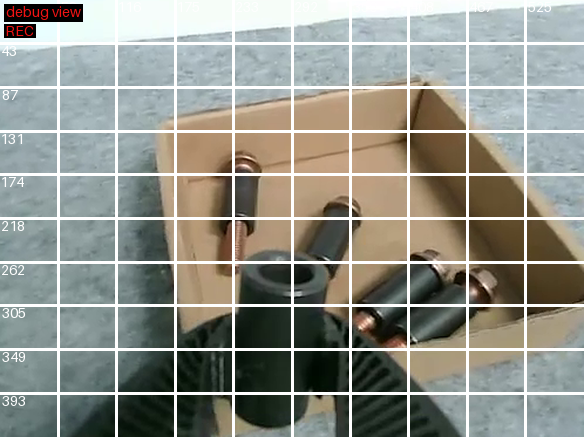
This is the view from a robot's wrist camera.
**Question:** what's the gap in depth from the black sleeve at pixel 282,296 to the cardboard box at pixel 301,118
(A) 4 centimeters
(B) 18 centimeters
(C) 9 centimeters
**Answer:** (B)

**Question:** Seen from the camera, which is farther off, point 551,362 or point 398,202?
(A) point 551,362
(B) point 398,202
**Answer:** (B)

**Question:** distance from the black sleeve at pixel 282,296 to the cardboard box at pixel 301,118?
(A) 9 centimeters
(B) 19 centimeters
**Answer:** (B)

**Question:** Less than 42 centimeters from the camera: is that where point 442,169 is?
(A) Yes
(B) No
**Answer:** (A)

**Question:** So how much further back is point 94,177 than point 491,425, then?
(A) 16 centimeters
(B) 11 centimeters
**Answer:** (B)

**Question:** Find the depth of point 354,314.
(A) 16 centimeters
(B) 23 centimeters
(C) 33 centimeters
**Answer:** (B)

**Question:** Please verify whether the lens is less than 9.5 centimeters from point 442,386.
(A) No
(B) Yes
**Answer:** (A)

